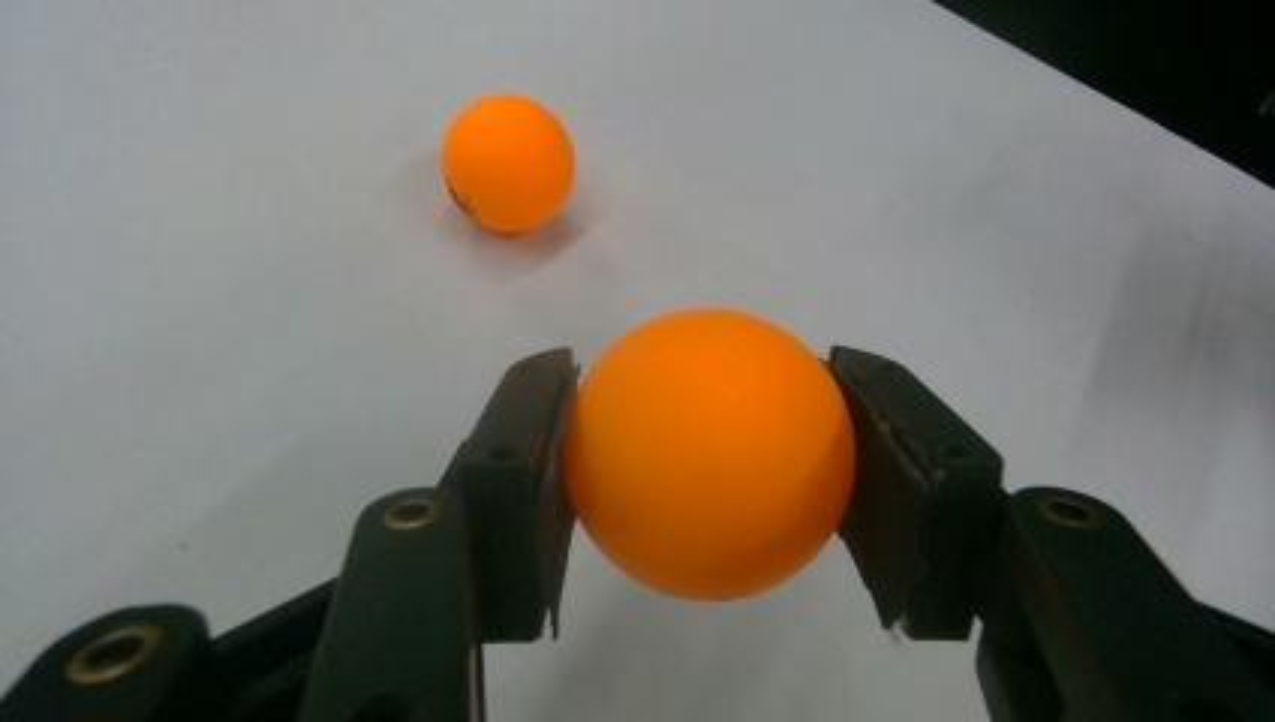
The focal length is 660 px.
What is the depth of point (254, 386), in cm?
16.6
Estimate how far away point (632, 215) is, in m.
0.226
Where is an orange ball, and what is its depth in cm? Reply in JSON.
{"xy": [711, 434], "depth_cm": 6.7}
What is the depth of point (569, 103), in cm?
25.3
